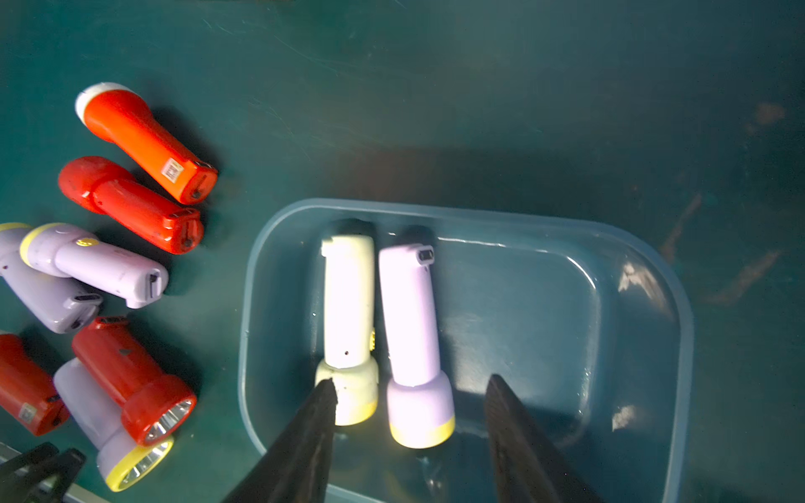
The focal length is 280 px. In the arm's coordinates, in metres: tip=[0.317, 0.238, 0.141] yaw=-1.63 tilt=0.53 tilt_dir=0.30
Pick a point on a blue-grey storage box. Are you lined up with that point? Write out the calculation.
Blue-grey storage box: pixel (680, 304)
Spot straight below the gripper: (433, 324)
Gap right in the picture: about 0.121 m
Gap up in the picture: about 0.024 m
Picture right, in the arm's axes = (cos(yaw), sin(yaw)) = (cos(-1.63), sin(-1.63)) = (-0.059, -0.998)
Picture up, in the arm's axes = (-sin(yaw), cos(yaw)) = (0.998, -0.059)
Move = gap right * picture right + gap up * picture up = 0.121 * (-0.059, -0.998) + 0.024 * (0.998, -0.059) = (0.017, -0.122) m
Target = tip + move = (0.317, 0.238) + (0.017, -0.122) = (0.334, 0.116) m
Distance to move = sqrt(0.017^2 + (-0.122)^2) = 0.123 m
Lined up (within 0.02 m)? 0.123 >= 0.02, so no
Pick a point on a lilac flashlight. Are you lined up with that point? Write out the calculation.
Lilac flashlight: pixel (409, 313)
Spot straight below the gripper: (433, 324)
Gap right in the picture: about -0.015 m
Gap up in the picture: about 0.009 m
Picture right, in the arm's axes = (cos(yaw), sin(yaw)) = (cos(-1.63), sin(-1.63)) = (-0.059, -0.998)
Picture up, in the arm's axes = (-sin(yaw), cos(yaw)) = (0.998, -0.059)
Move = gap right * picture right + gap up * picture up = -0.015 * (-0.059, -0.998) + 0.009 * (0.998, -0.059) = (0.010, 0.014) m
Target = tip + move = (0.317, 0.238) + (0.010, 0.014) = (0.327, 0.252) m
Distance to move = sqrt(0.010^2 + 0.014^2) = 0.017 m
Lined up (within 0.02 m)? 0.017 < 0.02, so yes
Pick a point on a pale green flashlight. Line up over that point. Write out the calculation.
Pale green flashlight: pixel (351, 304)
Spot straight below the gripper: (433, 324)
Gap right in the picture: about -0.058 m
Gap up in the picture: about 0.012 m
Picture right, in the arm's axes = (cos(yaw), sin(yaw)) = (cos(-1.63), sin(-1.63)) = (-0.059, -0.998)
Picture up, in the arm's axes = (-sin(yaw), cos(yaw)) = (0.998, -0.059)
Move = gap right * picture right + gap up * picture up = -0.058 * (-0.059, -0.998) + 0.012 * (0.998, -0.059) = (0.015, 0.057) m
Target = tip + move = (0.317, 0.238) + (0.015, 0.057) = (0.332, 0.295) m
Distance to move = sqrt(0.015^2 + 0.057^2) = 0.059 m
Already lined up (within 0.02 m)? 0.059 >= 0.02, so no
